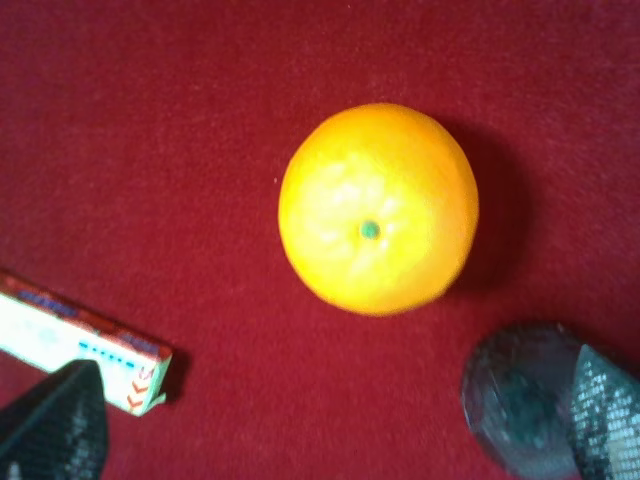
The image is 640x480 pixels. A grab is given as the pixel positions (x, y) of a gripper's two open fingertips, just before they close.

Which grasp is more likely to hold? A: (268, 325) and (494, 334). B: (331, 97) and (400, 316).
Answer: B

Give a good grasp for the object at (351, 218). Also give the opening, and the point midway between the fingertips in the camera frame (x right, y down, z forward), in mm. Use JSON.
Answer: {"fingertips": [[272, 153], [488, 259]], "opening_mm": 90, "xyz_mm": [21, -13, 228]}

